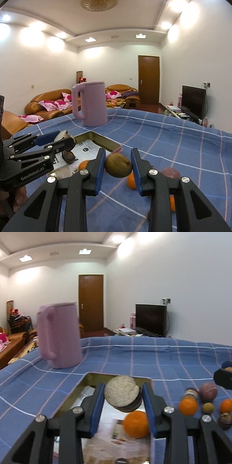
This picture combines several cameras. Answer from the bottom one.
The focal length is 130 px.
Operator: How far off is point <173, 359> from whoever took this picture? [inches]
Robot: roughly 16.9 in
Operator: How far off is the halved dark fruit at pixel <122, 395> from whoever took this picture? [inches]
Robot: roughly 4.2 in
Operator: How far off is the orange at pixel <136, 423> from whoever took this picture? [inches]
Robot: roughly 6.3 in
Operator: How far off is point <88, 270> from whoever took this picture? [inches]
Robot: roughly 150.2 in
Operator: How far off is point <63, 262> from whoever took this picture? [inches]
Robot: roughly 133.3 in
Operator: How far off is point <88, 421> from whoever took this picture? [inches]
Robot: roughly 2.8 in
